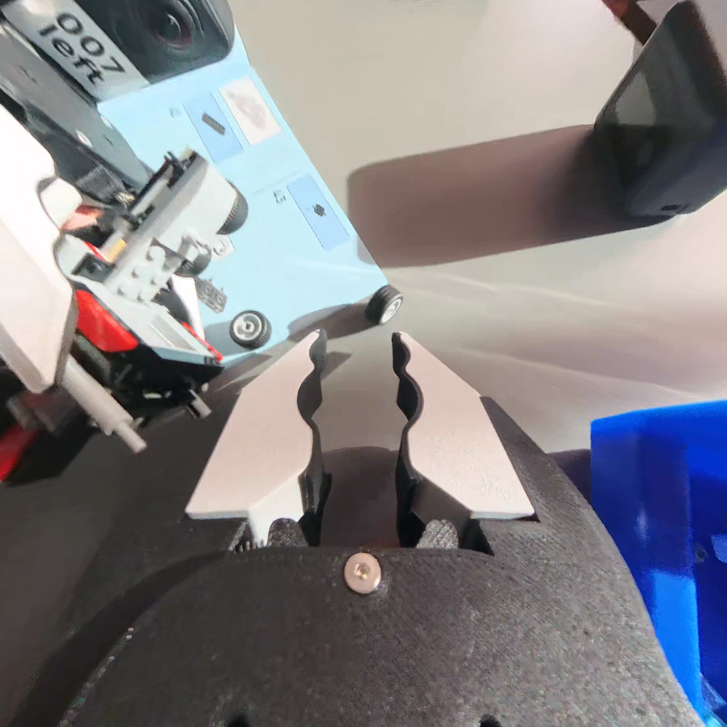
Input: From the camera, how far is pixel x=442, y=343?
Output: I'd estimate 164 mm.
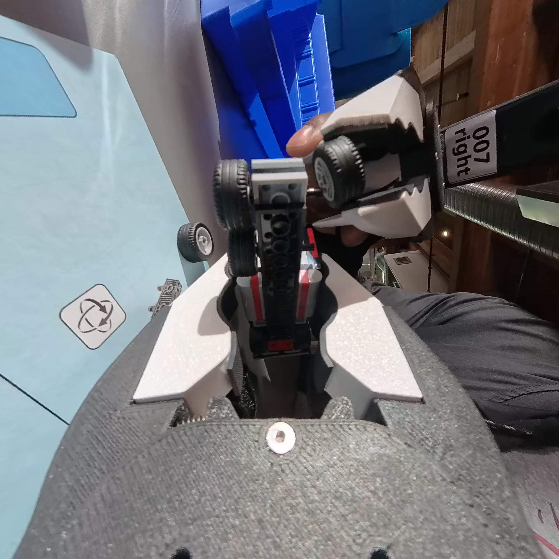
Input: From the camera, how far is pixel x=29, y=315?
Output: I'd estimate 59 mm.
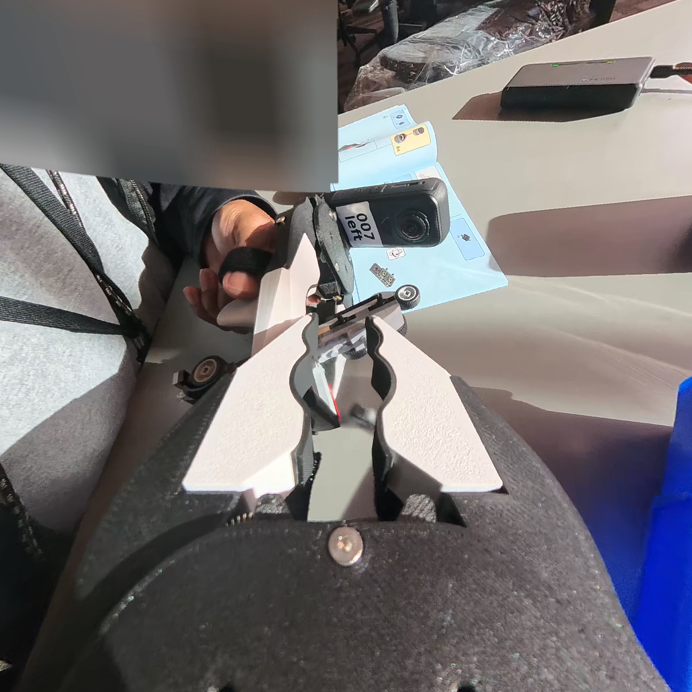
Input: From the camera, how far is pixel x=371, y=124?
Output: I'd estimate 419 mm.
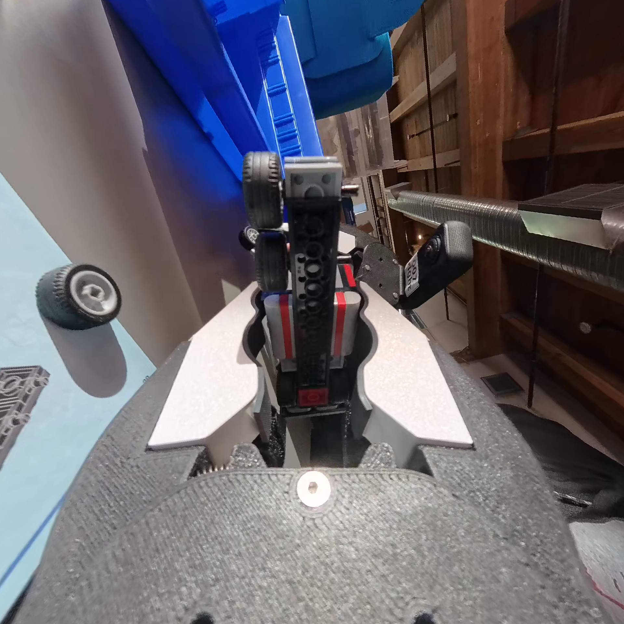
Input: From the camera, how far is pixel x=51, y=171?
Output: I'd estimate 92 mm.
